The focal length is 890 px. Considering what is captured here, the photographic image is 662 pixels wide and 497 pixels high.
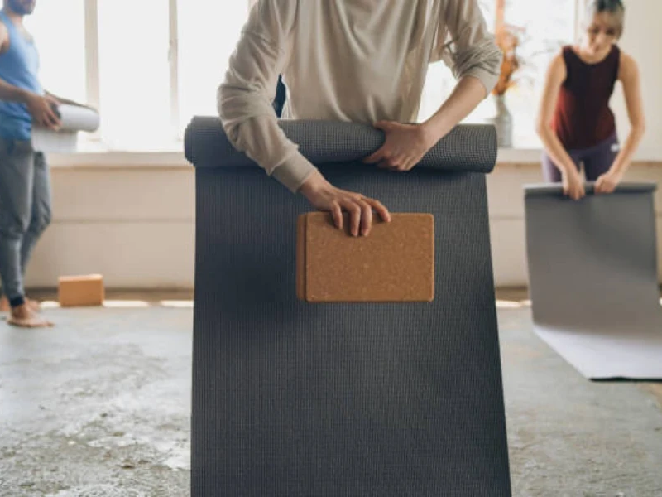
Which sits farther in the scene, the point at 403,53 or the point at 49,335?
the point at 49,335

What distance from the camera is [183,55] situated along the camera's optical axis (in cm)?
573

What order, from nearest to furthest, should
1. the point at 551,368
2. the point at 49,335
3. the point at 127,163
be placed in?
the point at 551,368 < the point at 49,335 < the point at 127,163

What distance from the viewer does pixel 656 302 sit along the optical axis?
4.13m

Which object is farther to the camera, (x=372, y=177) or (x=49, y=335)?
(x=49, y=335)

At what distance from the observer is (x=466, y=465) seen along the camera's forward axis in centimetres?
179

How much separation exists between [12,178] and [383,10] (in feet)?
9.04

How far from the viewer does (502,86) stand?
17.9 feet

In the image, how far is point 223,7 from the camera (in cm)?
570

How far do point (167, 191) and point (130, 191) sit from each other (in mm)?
234

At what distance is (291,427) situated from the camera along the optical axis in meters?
1.77

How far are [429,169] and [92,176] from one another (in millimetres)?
4134

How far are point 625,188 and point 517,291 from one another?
155 cm

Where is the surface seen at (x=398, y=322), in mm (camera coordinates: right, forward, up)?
(136, 1791, -149)

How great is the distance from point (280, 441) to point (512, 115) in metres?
4.40

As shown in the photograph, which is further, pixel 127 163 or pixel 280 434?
pixel 127 163

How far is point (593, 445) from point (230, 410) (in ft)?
4.00

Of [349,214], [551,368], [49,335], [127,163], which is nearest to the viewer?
[349,214]

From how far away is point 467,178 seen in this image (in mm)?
1813

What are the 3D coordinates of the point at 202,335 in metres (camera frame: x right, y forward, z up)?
(-0.25, 1.76, -0.17)

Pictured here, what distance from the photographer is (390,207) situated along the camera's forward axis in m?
1.79

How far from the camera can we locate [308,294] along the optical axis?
5.03 ft

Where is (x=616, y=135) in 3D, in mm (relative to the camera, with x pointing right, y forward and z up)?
(1312, 4116, 520)
